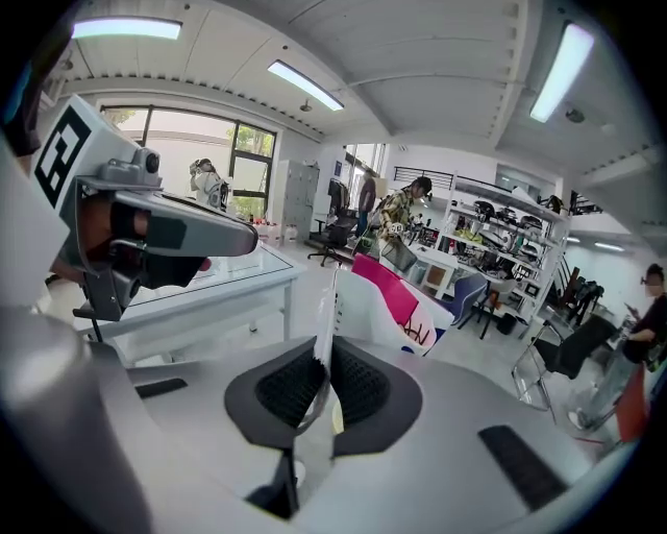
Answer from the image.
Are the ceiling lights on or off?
They are on.

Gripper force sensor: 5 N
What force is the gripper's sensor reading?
5 N

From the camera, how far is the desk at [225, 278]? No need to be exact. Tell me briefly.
The desk at [225, 278] has a depth from the camera of 0.5 meters.

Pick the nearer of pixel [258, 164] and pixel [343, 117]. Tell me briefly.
From the camera's viewpoint, the closer of pixel [258, 164] and pixel [343, 117] is pixel [343, 117].

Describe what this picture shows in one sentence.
A fisheye view from a gripper shows a bright white workshop or lab with tables, chairs, cluttered shelves and a few people.

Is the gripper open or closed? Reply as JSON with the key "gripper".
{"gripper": "closed"}

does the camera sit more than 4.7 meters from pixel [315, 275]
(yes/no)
No.

